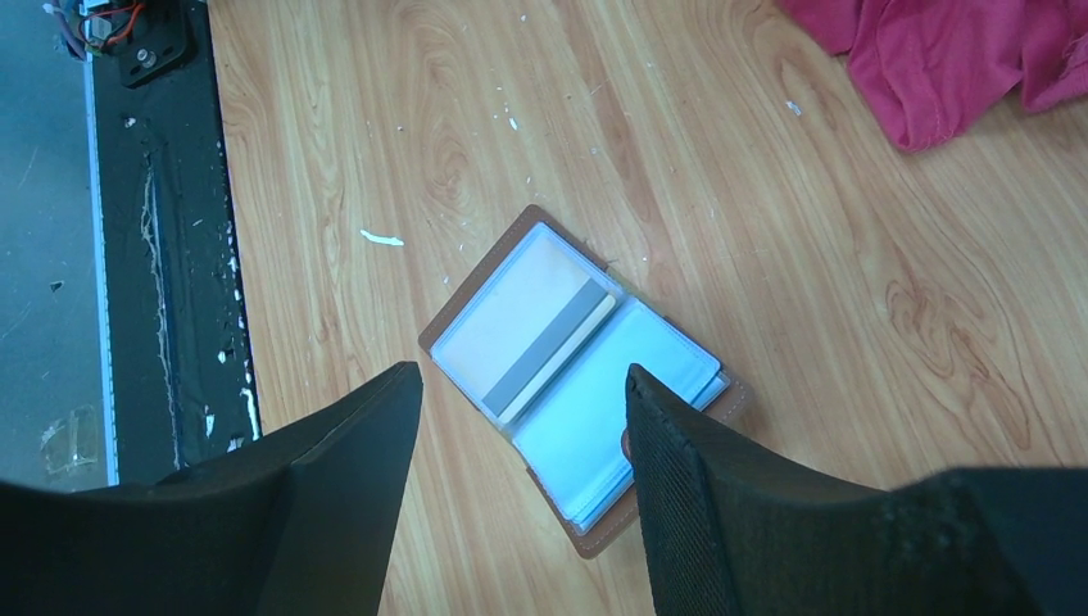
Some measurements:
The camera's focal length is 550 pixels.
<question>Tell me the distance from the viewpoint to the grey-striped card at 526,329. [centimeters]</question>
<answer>28.7 cm</answer>
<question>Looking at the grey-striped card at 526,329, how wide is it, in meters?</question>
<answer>0.059 m</answer>
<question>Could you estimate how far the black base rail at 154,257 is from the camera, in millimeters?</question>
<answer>395 mm</answer>
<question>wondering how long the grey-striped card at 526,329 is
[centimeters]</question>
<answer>9.3 cm</answer>
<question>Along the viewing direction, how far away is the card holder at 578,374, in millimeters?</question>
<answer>273 mm</answer>
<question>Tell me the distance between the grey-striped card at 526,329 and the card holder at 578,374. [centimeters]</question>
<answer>3.6 cm</answer>
